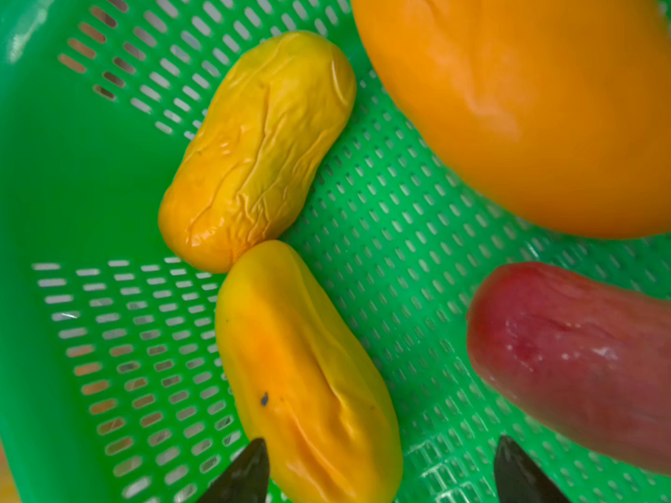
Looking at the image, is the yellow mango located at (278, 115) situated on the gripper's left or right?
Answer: left
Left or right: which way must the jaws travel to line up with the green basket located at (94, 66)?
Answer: left
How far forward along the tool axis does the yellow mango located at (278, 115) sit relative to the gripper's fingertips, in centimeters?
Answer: approximately 9.0 centimeters
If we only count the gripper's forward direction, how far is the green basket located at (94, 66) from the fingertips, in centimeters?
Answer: approximately 9.3 centimeters
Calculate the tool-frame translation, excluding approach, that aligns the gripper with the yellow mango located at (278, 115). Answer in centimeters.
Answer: 4.7 centimeters left, 8.3 centimeters up
